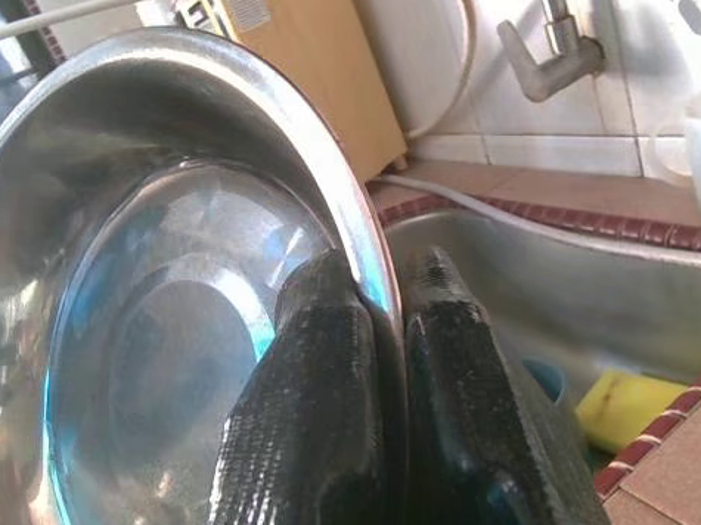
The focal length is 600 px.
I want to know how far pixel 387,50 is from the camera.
0.717 m
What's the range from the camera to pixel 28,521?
0.161 m
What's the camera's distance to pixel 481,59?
0.591 m
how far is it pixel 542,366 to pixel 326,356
0.417 m
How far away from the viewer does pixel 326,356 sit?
0.065 m
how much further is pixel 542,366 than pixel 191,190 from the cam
0.301 m
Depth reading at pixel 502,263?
0.575 m
